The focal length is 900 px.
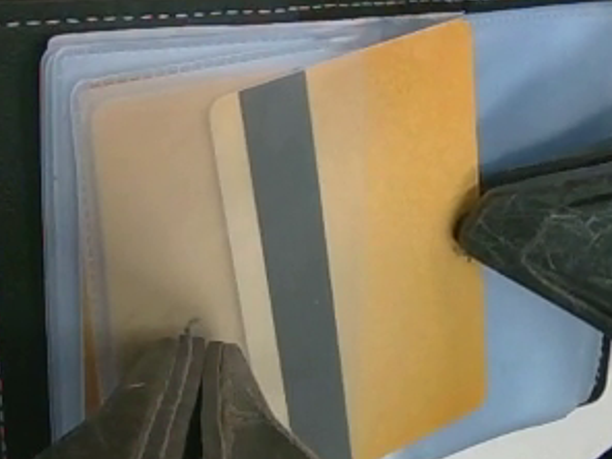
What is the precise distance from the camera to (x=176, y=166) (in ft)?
0.460

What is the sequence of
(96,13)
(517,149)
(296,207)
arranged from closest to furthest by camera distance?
(96,13), (296,207), (517,149)

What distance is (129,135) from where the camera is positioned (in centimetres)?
13.4

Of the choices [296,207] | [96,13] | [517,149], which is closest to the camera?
[96,13]

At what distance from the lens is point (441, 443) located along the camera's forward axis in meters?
0.204

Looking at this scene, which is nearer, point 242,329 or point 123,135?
point 123,135

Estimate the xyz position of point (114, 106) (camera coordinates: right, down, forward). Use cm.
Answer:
(-2.9, -1.8, 13.2)

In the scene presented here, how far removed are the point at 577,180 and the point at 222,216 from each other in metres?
0.064

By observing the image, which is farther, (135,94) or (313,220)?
(313,220)

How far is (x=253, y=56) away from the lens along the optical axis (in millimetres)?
145

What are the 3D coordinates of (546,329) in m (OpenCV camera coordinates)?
(0.055, 0.023, 0.211)

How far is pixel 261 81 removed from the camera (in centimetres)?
14.6

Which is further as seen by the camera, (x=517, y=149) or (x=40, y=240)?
(x=517, y=149)

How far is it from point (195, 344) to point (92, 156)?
0.032 meters

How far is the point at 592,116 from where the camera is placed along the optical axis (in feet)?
0.650

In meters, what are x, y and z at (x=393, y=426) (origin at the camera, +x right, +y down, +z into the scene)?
(0.018, 0.041, 0.187)

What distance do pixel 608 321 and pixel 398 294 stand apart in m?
0.038

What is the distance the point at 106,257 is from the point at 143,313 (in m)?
0.012

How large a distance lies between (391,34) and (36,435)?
0.300 feet

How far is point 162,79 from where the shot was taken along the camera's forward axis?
0.445 ft

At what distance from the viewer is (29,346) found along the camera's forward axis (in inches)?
5.32

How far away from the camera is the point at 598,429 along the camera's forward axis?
25.3 centimetres

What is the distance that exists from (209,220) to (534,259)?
0.203 ft
